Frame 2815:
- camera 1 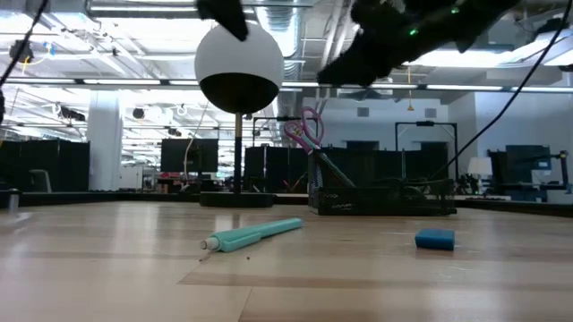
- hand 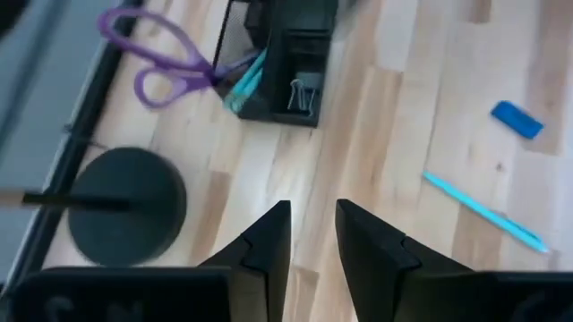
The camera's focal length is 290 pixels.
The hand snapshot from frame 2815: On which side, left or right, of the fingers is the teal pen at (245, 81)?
left
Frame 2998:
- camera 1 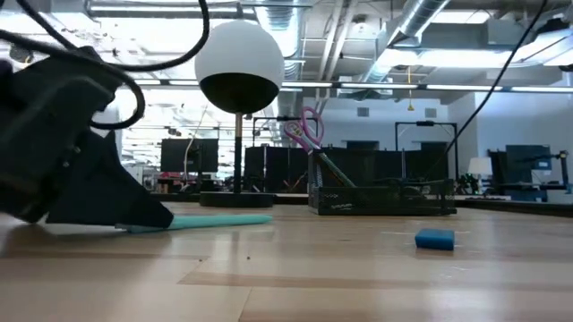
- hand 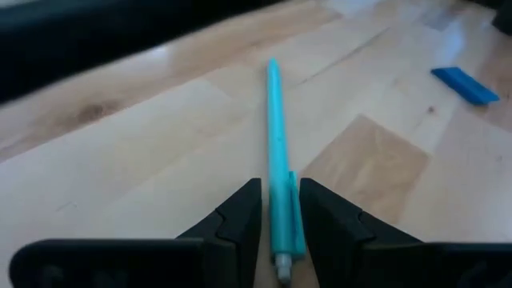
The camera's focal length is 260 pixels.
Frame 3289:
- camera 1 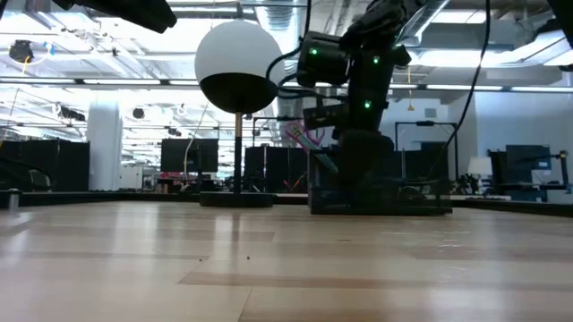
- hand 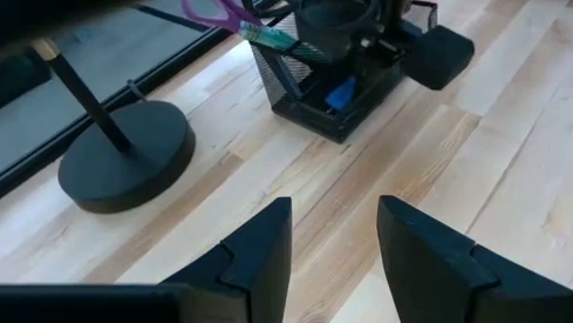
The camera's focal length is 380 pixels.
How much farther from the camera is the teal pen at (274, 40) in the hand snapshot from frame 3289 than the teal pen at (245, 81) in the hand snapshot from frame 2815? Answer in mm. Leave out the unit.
75
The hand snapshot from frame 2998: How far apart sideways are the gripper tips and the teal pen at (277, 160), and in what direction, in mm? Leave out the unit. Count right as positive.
-2
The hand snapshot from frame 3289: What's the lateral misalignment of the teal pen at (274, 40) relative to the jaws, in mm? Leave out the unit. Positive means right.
-38
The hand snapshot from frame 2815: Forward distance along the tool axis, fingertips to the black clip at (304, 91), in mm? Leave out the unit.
276
